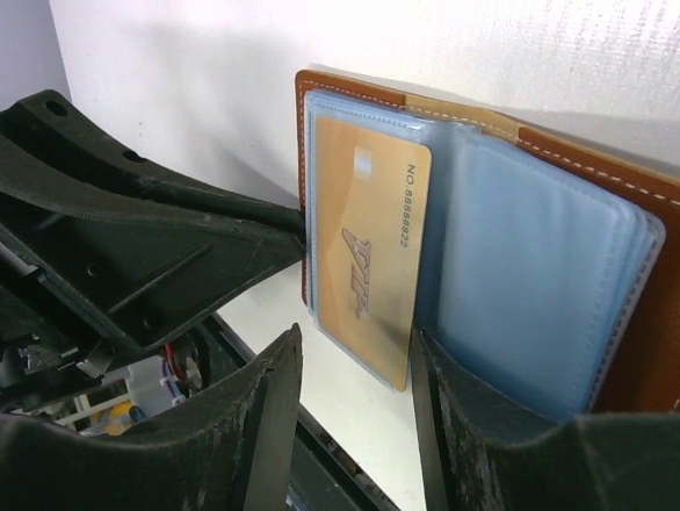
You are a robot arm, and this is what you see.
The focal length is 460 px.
Is the wallet less than 20 cm away from the gripper tips or not? Write 1 for yes and 0 for no.
Answer:
1
What is the depth gap between the gripper fingertips and the tan-gold credit card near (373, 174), along the approach direction only? Report lengths in centimetres.
Answer:
2.8 cm.
Please check if the fingers are aligned to the tan-gold credit card within 2 cm. Write 1 for yes and 0 for no.
Answer:
0
